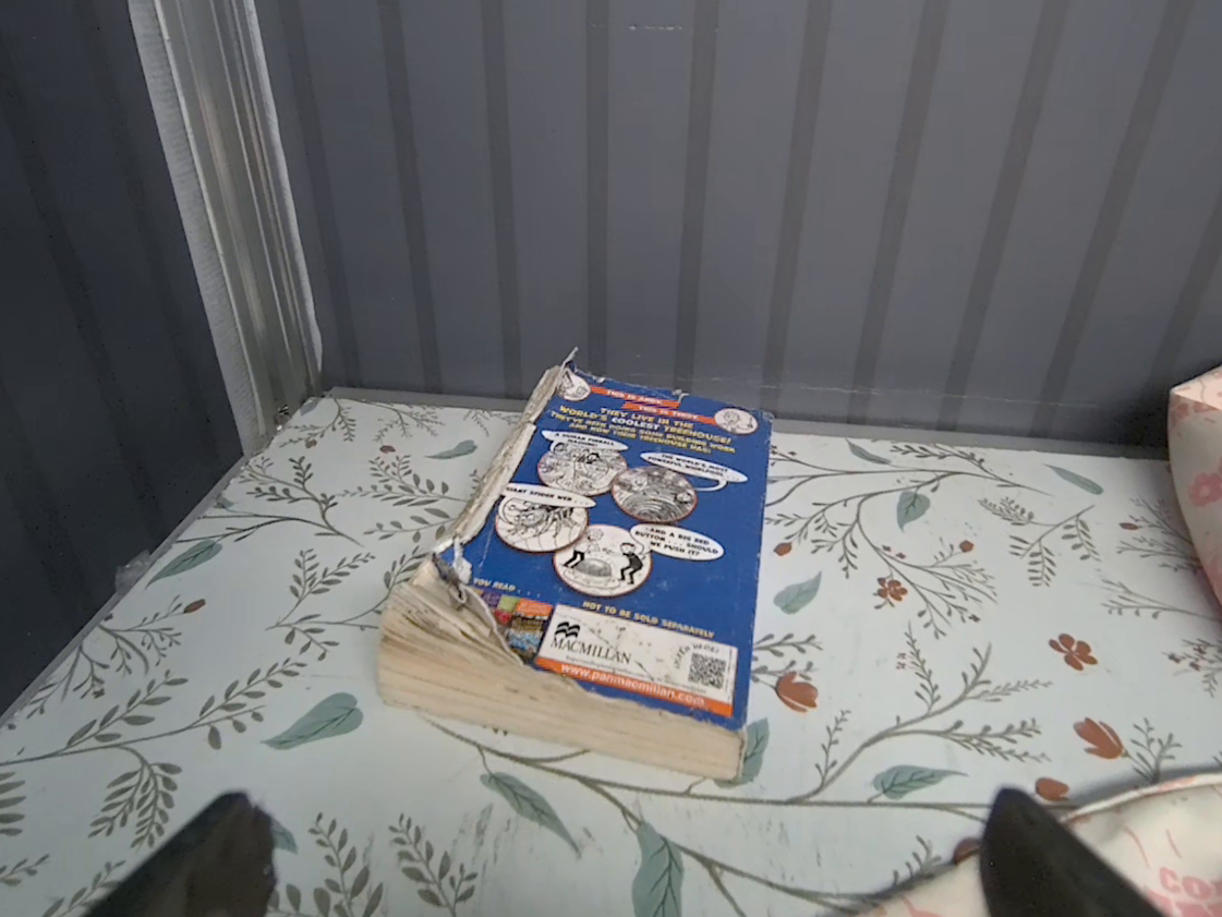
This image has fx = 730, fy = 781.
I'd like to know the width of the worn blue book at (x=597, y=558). 12.4 cm
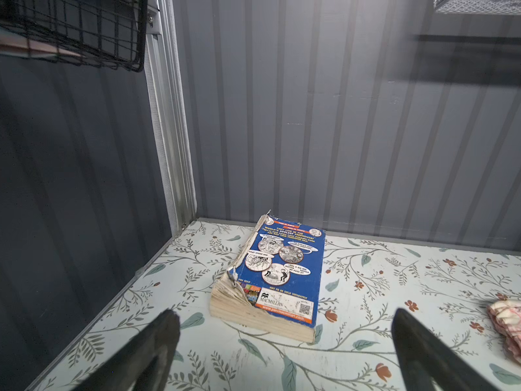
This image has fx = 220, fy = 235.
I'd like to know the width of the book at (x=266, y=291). 12.5 cm
